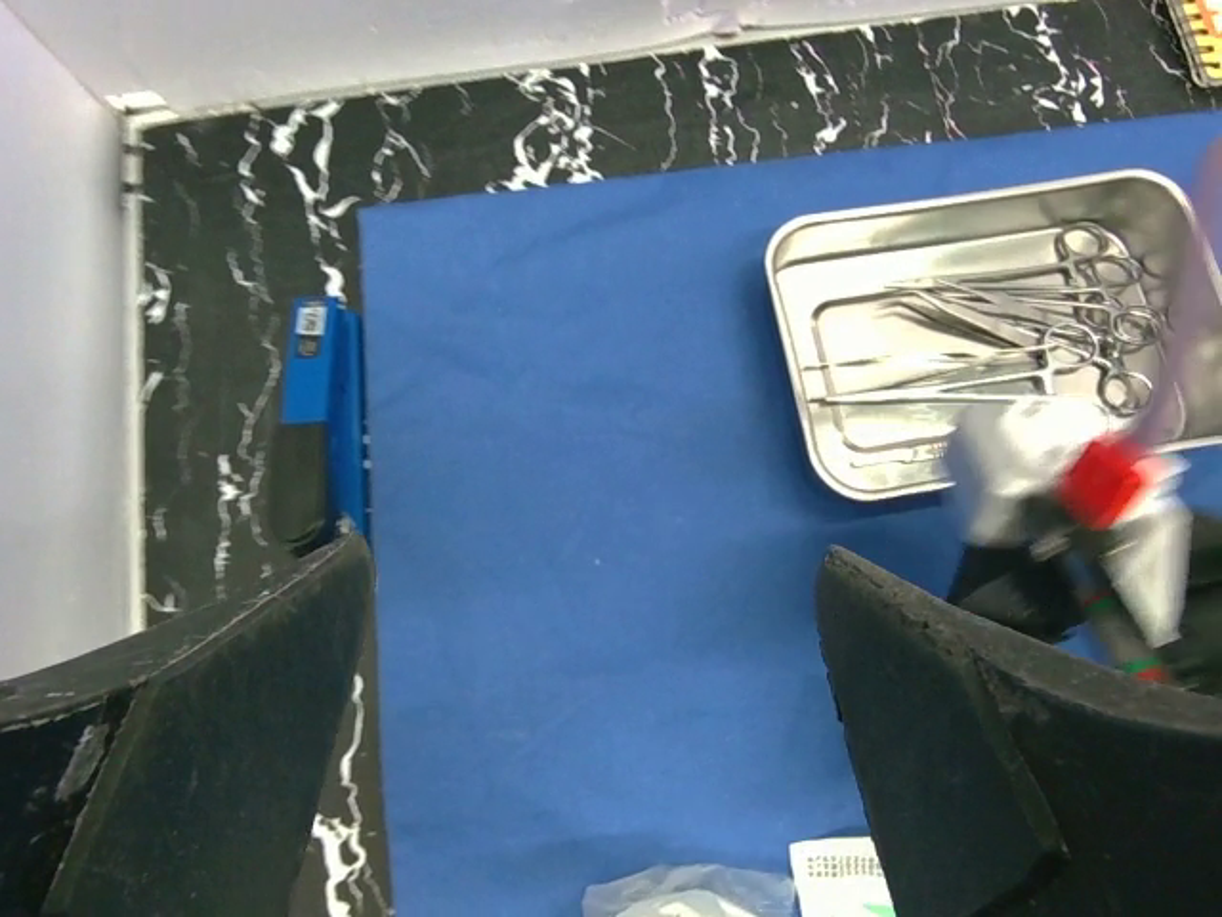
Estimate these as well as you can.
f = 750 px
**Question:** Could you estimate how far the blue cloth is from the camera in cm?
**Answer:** 40.7

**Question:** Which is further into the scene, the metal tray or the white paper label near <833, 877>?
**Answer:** metal tray

